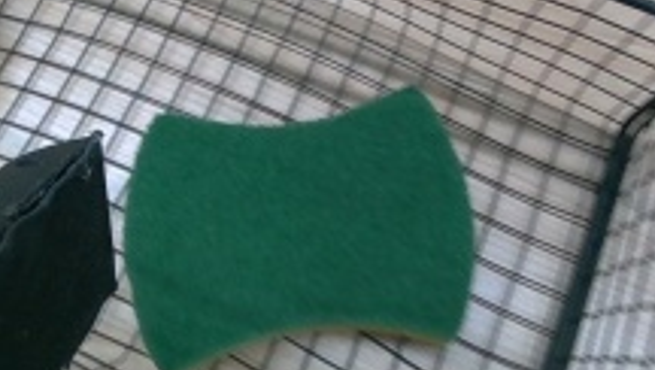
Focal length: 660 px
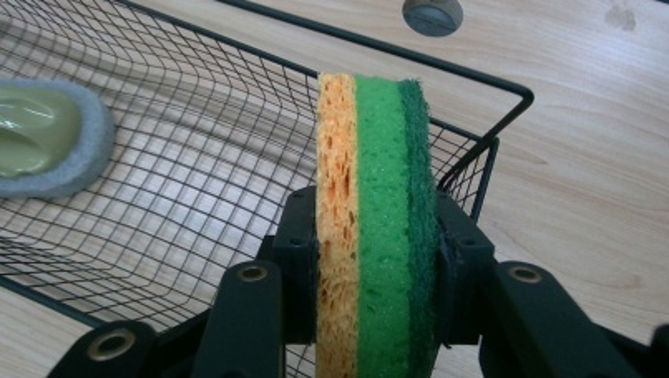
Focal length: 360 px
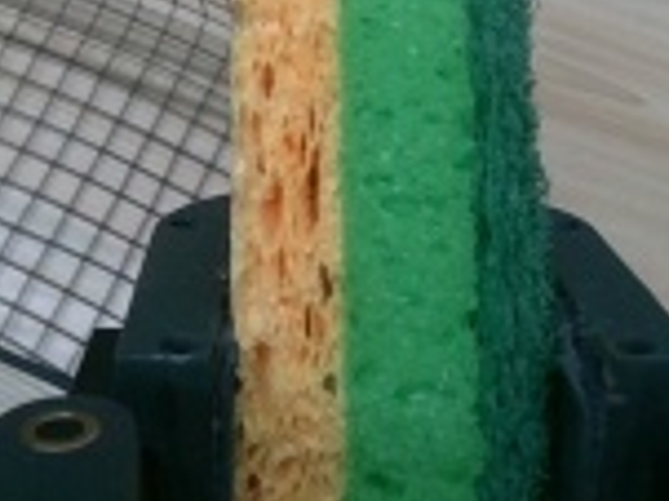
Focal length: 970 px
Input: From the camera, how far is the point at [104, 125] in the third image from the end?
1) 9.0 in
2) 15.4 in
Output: 1
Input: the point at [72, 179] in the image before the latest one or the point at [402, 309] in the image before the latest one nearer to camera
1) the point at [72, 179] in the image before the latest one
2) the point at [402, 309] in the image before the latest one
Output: 2
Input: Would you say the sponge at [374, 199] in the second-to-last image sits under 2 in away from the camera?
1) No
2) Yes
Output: 1
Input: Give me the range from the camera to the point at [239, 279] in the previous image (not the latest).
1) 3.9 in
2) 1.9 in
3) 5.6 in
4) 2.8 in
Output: 4
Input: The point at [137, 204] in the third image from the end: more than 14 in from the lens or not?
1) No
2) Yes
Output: 1
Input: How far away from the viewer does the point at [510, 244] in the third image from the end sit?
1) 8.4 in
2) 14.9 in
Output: 1
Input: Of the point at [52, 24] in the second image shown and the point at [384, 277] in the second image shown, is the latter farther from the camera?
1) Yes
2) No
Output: 2
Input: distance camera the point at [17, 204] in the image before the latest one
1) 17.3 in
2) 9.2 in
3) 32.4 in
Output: 2
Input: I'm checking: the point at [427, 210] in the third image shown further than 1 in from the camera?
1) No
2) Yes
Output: 2
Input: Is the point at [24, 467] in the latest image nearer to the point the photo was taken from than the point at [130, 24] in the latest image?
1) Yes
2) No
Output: 1
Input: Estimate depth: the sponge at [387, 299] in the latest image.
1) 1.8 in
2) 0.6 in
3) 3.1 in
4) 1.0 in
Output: 3
